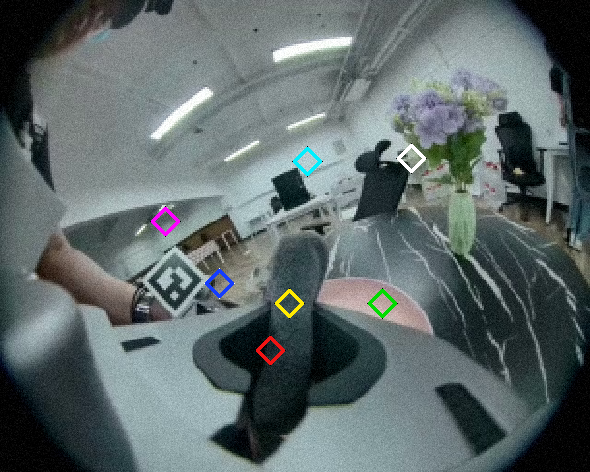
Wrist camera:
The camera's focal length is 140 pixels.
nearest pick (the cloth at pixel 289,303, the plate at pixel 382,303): the cloth
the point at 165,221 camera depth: 4.53 meters
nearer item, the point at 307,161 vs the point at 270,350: the point at 270,350
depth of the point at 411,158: 2.36 meters
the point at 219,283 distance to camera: 2.54 meters
